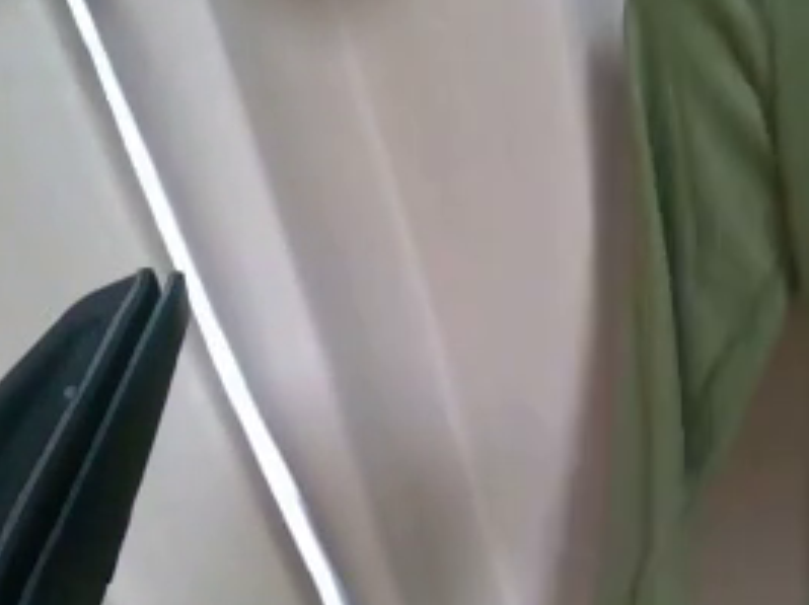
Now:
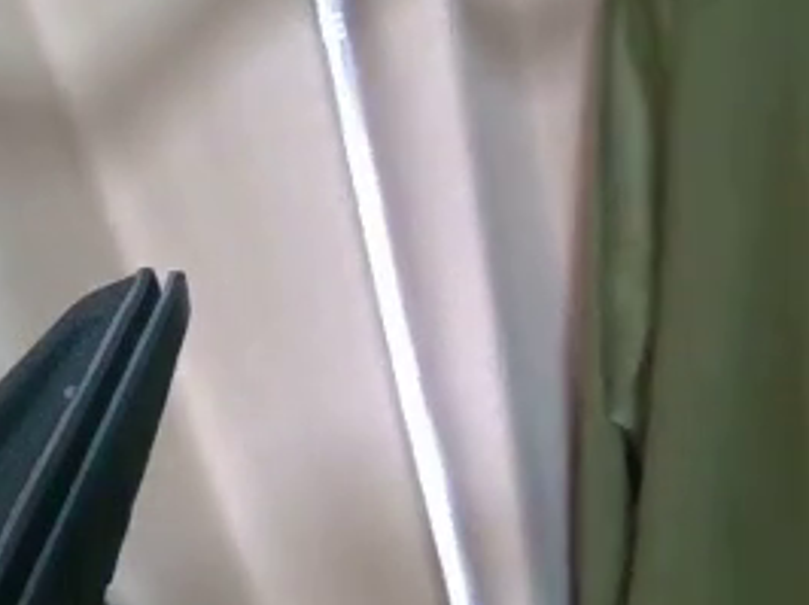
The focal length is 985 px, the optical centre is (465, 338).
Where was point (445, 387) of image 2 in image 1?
[276, 378]
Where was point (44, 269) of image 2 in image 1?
out of view
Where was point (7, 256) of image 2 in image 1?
out of view
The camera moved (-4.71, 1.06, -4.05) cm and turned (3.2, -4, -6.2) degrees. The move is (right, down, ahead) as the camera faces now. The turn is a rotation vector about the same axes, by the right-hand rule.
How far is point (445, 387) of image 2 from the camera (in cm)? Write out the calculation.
Match in image 1: (276, 378)
Lens distortion: small
With the camera's turn undone = (276, 378) rotated by (-3.2, 4, 6.2) degrees = (340, 416)
Shift in x = 340 - 445 = -105 px
Pixels from centre = 340 - 465 = -125 px
Depth = (focal length × move right - pixels from centre × move ahead) / shift = (985 × (-4.71) - (-125) × (-4.05)) / (-105) = (-4639.35 - 506.25) / (-105) = -5145.6 / (-105) = 49.0 cm
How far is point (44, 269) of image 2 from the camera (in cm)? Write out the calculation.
Match in image 1: out of view, so can't triangulate
Depth ≈ 44.5 cm
